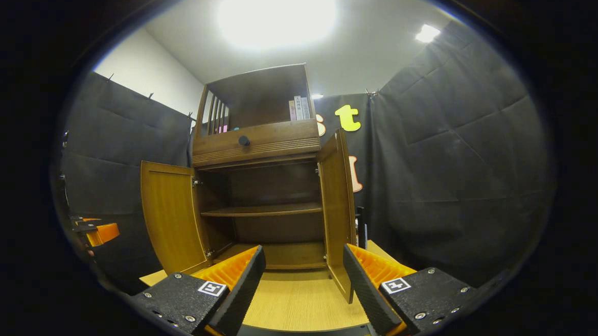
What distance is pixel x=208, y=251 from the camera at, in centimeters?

Roughly 58.7 centimeters from the viewpoint.

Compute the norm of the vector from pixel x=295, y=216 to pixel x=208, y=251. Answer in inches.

I get 21.4 inches.

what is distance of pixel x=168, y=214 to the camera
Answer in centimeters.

Maybe 43.9 centimeters.

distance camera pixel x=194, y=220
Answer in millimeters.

Somewhere near 580 millimeters.

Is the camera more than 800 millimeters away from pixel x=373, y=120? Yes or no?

Yes

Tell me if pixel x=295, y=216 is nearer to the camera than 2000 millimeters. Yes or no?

Yes

